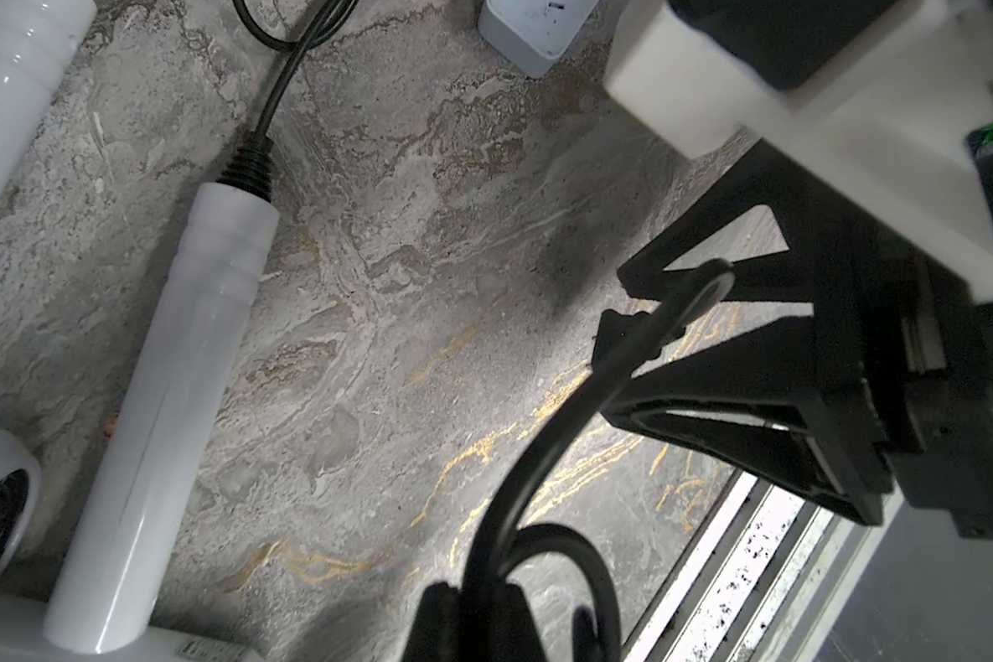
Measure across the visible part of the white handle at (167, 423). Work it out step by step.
Physical span ~ 3.3 cm
Edge pixels: (121, 407), (207, 438)
Apparent span = sqrt((207 - 121)**2 + (438 - 407)**2) = 91 px
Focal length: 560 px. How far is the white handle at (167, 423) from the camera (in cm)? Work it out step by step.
Distance = focal length * physical span / apparent span = 560 * 3.3 / 91 = 20.3 cm
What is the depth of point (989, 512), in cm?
14.9
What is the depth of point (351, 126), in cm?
26.7
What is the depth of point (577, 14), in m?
0.27
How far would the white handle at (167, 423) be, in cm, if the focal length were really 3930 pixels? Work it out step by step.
Distance = focal length * physical span / apparent span = 3930 * 3.3 / 91 = 142.5 cm
